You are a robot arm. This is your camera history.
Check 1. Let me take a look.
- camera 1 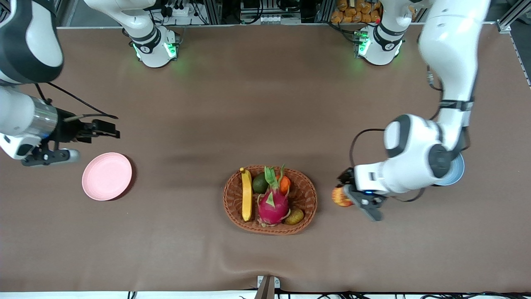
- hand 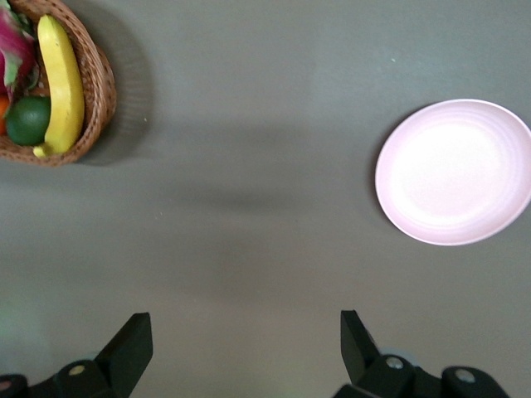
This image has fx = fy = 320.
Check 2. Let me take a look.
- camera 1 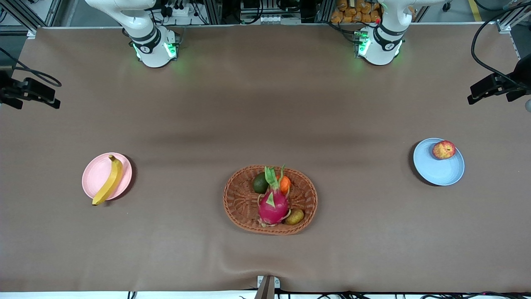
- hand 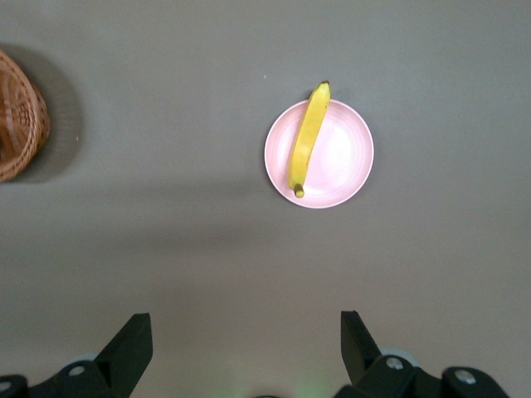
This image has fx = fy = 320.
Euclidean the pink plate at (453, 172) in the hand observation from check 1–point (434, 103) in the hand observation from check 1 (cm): 9.6
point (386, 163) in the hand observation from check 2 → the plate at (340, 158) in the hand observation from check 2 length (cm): 8.9
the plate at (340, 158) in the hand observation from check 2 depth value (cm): 59.3
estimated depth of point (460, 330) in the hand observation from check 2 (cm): 66.3
